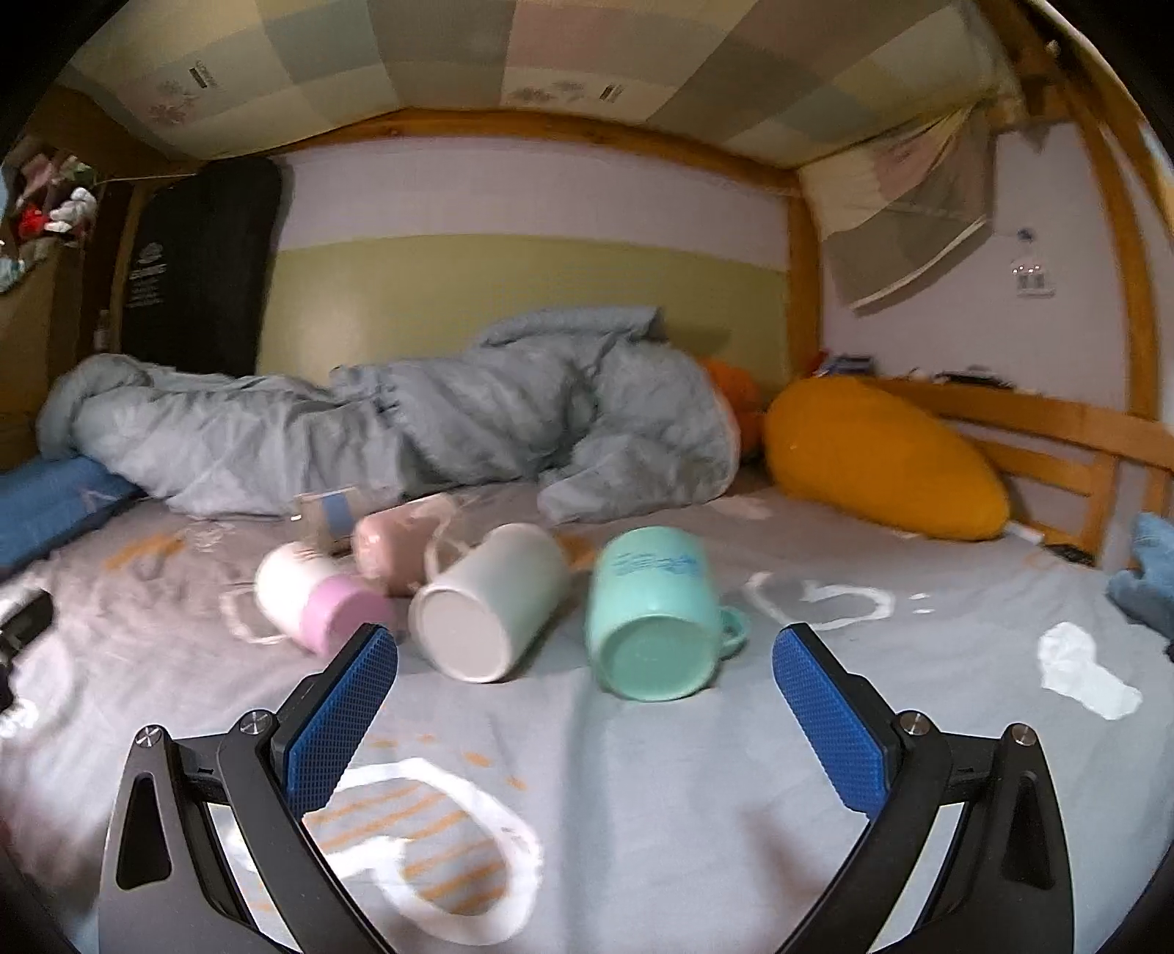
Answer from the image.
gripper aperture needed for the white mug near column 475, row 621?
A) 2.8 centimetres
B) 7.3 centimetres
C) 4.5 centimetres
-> B
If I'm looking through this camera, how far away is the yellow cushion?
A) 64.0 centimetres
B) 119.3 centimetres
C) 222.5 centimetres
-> A
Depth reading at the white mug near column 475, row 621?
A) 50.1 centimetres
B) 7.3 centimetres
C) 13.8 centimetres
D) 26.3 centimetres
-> D
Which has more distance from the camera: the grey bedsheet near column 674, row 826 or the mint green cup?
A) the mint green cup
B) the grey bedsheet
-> A
